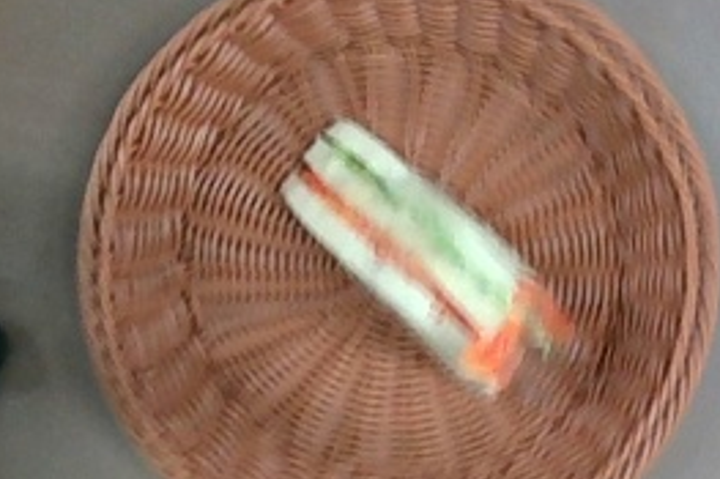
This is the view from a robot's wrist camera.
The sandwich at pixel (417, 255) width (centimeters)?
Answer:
5.0 centimetres
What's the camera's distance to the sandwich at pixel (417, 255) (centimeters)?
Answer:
43.6 centimetres
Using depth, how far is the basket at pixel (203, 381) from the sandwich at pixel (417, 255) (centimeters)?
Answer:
15.5 centimetres
